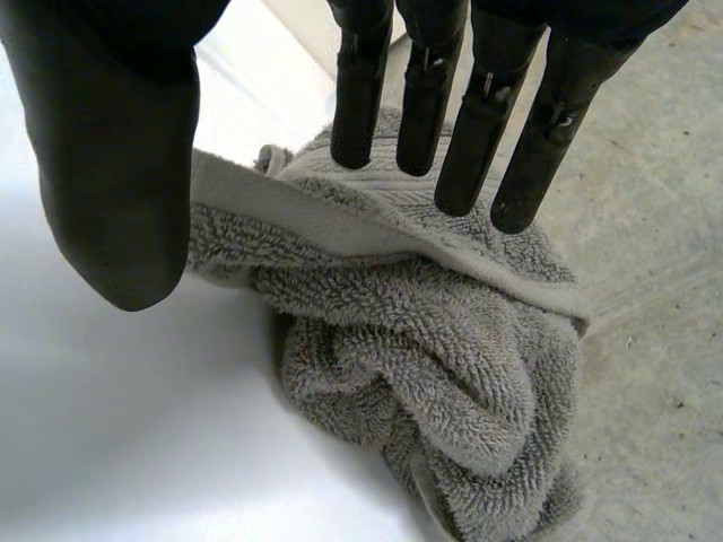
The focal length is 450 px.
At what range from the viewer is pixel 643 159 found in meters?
0.492

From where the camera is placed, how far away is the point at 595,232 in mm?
494

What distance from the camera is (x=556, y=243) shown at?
51.6cm

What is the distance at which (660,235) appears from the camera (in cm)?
45.9

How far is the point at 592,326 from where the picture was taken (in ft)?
1.527

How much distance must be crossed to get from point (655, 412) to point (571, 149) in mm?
309

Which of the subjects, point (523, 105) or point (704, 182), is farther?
point (523, 105)

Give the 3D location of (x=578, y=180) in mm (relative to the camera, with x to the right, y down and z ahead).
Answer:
(262, -103, 524)

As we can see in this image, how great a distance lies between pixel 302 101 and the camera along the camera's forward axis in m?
0.479

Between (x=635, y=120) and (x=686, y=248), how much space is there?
16.7 centimetres

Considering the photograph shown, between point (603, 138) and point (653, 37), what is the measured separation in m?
0.139

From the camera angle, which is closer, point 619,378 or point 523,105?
point 619,378

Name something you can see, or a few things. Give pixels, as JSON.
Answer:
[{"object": "towel", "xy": [429, 361]}]

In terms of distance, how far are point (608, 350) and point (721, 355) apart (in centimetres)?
9.0

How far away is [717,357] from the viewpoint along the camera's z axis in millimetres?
401

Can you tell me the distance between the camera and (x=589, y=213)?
19.91 inches

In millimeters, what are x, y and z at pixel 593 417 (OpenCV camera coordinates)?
(235, 149, 439)
